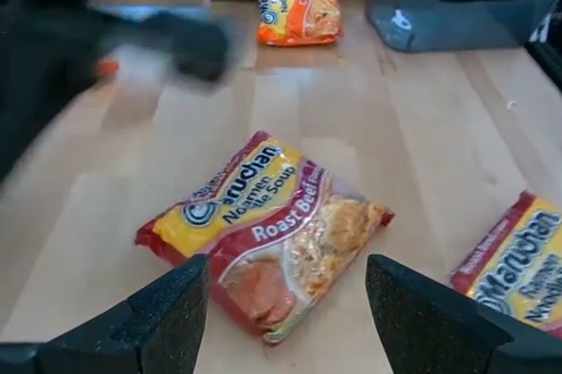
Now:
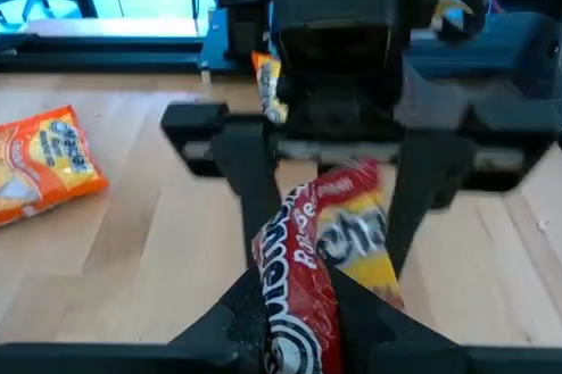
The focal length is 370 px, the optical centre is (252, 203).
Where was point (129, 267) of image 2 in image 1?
[140, 130]
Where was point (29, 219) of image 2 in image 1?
hidden
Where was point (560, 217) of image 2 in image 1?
[524, 101]
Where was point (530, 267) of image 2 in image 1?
[496, 134]
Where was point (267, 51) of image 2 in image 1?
out of view
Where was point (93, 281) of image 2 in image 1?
[108, 139]
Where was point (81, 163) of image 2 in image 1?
hidden
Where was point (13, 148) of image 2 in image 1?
hidden
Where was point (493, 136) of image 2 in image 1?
moved
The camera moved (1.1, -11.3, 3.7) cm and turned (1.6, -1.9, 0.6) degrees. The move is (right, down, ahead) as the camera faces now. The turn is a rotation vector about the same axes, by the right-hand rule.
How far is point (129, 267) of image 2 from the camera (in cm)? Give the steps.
Match in image 1: (140, 130)
Lens distortion: small
With the camera's turn undone = (140, 130) rotated by (-1.6, 1.9, -0.6) degrees = (153, 142)
Parallax in y = 142 - 267 = -125 px
Pixels from centre = 142 - 203 = -61 px
Depth = (focal length * move down - pixels from centre * move ahead) / parallax = (370 * (-11.3) - (-61) * 3.7) / (-125) = (-4181 - (-225.7)) / (-125) = -3955.3 / (-125) = 31.6 cm
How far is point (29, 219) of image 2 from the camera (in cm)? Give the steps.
Match in image 1: hidden, so can't triangulate
Depth: about 34.8 cm
